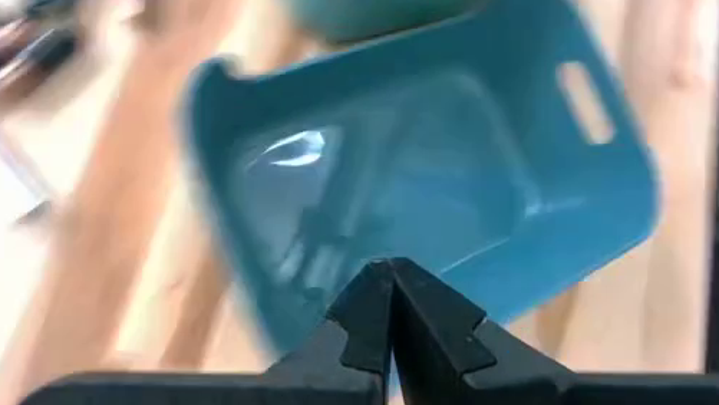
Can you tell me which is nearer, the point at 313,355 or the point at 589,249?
the point at 313,355

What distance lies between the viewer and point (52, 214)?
22.3 centimetres

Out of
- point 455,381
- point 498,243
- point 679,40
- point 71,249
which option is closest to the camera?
point 455,381

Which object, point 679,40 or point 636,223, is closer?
point 636,223

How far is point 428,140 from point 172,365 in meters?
0.19

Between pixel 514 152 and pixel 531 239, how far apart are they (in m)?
0.06

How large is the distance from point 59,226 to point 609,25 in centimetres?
38.0

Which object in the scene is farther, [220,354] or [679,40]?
[679,40]

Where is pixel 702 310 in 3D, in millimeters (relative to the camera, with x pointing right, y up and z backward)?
(238, -75, -324)

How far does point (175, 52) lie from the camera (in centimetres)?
25.3

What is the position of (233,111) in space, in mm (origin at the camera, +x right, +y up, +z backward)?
(-64, 46, -233)

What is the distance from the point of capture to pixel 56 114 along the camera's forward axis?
0.23 m

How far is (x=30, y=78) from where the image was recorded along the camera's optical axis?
0.754 ft

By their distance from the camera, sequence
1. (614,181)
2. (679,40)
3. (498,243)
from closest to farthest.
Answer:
(614,181) < (498,243) < (679,40)

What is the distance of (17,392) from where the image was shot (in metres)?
0.21

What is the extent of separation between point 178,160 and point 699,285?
353 mm

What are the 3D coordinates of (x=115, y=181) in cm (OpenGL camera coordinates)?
(-12.4, 1.1, -23.3)

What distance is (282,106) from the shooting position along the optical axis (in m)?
0.25

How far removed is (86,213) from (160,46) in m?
0.10

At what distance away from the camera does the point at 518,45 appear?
266 mm

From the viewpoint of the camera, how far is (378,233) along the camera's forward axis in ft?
0.86

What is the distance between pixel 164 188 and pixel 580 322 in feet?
0.85

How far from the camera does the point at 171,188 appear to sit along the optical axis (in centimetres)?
24.0
